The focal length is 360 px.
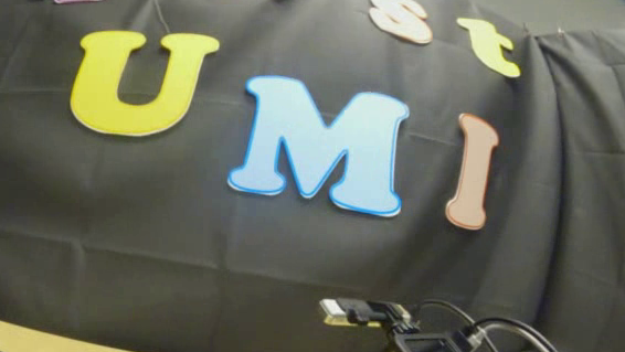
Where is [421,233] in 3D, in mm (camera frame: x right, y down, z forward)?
(279, 146, 858)

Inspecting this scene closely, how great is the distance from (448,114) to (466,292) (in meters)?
0.558

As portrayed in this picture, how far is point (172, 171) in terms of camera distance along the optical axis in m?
0.737

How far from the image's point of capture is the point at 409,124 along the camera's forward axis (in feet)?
3.043

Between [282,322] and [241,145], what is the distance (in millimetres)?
471

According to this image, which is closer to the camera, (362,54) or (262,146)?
(262,146)

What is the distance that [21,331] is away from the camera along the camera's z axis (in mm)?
454

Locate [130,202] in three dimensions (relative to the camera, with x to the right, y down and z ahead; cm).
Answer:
(-39.1, 5.2, 69.5)

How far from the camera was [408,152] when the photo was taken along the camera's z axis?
35.69 inches

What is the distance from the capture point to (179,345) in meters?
0.658

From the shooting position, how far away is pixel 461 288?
0.877 metres

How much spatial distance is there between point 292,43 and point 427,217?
605 mm

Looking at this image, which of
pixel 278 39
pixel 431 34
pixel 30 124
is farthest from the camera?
pixel 431 34

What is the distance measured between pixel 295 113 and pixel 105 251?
1.868ft

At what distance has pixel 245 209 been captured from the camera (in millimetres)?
765

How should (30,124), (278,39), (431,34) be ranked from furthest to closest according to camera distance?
1. (431,34)
2. (278,39)
3. (30,124)

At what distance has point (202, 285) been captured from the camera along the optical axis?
2.307ft

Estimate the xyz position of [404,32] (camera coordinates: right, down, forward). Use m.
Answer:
(0.316, -0.529, 1.017)

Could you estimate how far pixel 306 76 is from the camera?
877 mm

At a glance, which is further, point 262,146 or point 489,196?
point 489,196

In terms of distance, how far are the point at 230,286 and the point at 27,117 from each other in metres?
0.697

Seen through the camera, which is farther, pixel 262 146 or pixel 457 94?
pixel 457 94

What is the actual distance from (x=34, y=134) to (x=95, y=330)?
567 mm
